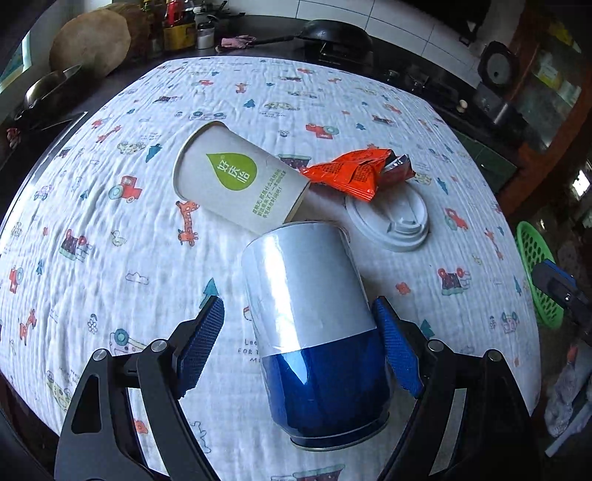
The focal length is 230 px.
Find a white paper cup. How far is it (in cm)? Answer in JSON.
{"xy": [237, 181], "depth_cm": 13.4}
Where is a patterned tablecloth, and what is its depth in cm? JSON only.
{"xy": [111, 278], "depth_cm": 13.5}
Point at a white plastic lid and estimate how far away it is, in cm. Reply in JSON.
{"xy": [392, 222], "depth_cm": 18.8}
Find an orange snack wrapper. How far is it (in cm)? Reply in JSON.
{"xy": [355, 172], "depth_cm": 17.7}
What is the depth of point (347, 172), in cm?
18.2
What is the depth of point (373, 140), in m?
0.291
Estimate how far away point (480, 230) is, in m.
0.242
